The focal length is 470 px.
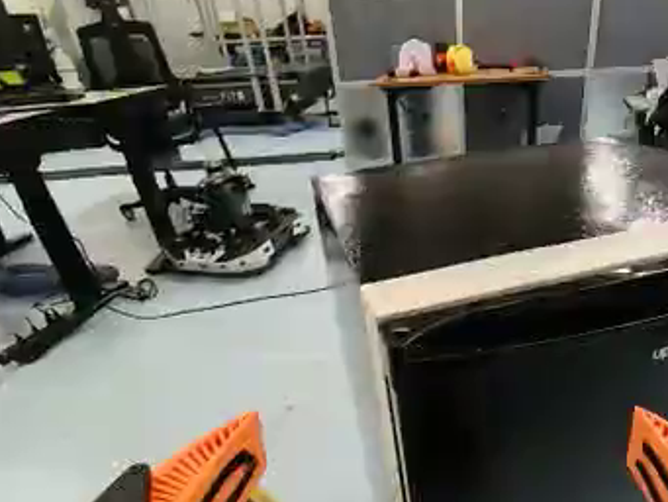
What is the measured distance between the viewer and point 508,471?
315 millimetres

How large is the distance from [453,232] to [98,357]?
1.747m

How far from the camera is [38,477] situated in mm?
1314

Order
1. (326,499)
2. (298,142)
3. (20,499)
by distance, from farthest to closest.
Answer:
(298,142) → (20,499) → (326,499)

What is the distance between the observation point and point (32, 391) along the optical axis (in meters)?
1.695

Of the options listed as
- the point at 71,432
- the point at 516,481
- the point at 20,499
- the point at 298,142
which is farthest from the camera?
the point at 298,142

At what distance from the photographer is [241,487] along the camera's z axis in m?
0.168

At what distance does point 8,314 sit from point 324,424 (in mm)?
1644

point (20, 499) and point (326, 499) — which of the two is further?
point (20, 499)

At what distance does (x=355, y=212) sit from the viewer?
0.473m

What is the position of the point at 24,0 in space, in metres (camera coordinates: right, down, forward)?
(-3.834, -3.127, 7.439)

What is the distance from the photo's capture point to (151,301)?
2184 mm

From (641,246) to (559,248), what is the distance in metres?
0.063

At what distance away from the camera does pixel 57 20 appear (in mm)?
7560

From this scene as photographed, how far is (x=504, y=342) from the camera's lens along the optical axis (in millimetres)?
274

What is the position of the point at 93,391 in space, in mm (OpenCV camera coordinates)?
(-749, 455, 1641)

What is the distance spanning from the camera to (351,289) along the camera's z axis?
1.249ft

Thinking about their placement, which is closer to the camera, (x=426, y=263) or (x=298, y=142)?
(x=426, y=263)

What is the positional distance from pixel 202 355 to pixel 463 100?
2414 mm

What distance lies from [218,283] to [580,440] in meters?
2.056

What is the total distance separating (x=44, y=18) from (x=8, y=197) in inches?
187.70

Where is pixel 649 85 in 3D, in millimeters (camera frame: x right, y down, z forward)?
(1953, -1057, 2724)

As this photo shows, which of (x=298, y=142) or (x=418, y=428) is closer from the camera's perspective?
(x=418, y=428)
